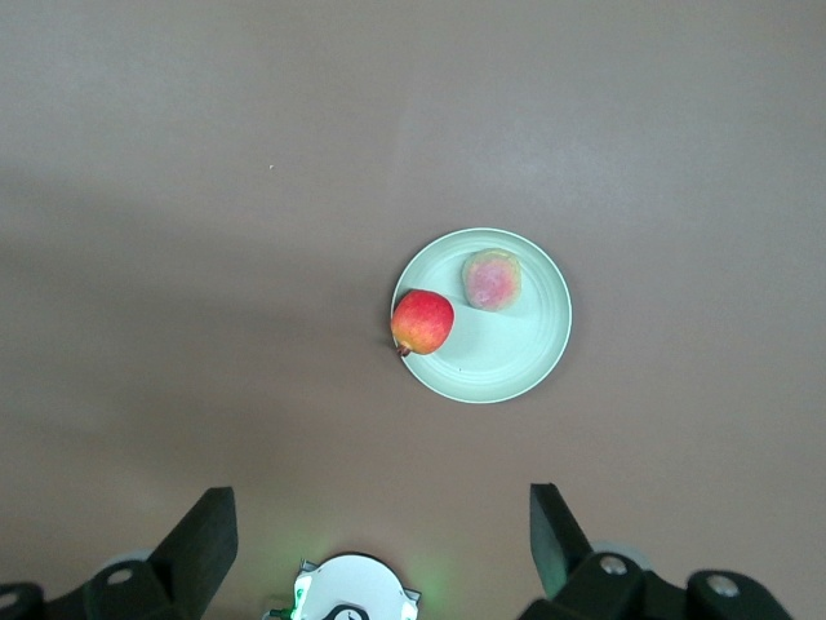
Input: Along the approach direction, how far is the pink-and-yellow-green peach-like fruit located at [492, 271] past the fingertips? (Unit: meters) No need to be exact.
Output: 0.42 meters ahead.
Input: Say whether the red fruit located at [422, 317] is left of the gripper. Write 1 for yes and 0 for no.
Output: 0
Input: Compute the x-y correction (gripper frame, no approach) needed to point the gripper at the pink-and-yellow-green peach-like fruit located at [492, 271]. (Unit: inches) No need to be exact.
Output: The alignment correction needed for the pink-and-yellow-green peach-like fruit located at [492, 271] in gripper coordinates is 4 inches right and 2 inches up.
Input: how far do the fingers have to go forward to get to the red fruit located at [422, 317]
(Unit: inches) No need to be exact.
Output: The red fruit located at [422, 317] is 17 inches ahead.
